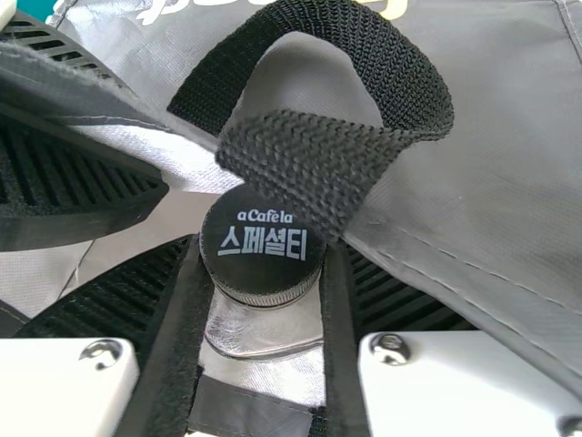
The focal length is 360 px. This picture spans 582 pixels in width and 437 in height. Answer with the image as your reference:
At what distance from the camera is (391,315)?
79 mm

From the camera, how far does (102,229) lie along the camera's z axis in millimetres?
111

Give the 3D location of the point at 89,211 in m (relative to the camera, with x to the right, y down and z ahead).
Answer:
(-0.057, -0.002, 0.100)

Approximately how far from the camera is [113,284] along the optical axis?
3.59 inches

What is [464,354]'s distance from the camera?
64mm

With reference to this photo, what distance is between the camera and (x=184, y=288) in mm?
91

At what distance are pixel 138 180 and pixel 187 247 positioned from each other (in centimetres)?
2.7

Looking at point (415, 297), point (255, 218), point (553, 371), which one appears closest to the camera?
point (553, 371)

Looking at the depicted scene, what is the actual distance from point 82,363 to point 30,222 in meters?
0.049

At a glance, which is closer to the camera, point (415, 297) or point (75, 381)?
point (75, 381)

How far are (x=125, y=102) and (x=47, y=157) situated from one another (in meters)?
0.027

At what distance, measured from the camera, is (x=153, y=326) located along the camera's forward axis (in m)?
0.077

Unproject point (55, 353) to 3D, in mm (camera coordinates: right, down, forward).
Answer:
(-44, 25, 65)

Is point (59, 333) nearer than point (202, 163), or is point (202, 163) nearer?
point (59, 333)

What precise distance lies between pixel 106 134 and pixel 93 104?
1.1cm

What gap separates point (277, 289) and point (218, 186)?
0.146 feet

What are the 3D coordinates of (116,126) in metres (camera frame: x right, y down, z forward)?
(-0.052, -0.027, 0.105)

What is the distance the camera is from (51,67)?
0.091 meters

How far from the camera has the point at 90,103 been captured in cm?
9.9

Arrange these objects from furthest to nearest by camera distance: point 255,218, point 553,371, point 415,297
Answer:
point 255,218, point 415,297, point 553,371

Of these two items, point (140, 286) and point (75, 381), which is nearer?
point (75, 381)

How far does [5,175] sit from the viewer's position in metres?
0.091

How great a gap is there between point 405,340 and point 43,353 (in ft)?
0.221
